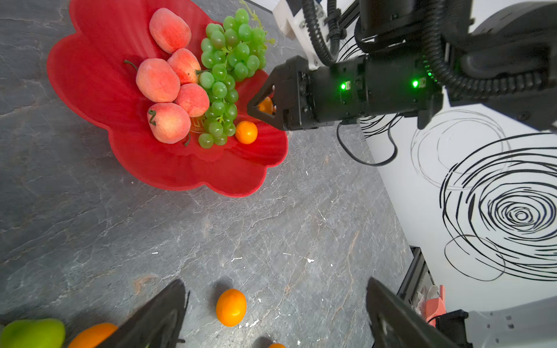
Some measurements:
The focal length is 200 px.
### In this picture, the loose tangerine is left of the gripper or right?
left

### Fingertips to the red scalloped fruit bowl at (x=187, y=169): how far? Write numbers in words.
seventeen centimetres

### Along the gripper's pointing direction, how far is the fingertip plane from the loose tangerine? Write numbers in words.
six centimetres

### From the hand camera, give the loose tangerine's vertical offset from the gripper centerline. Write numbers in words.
down by twelve centimetres

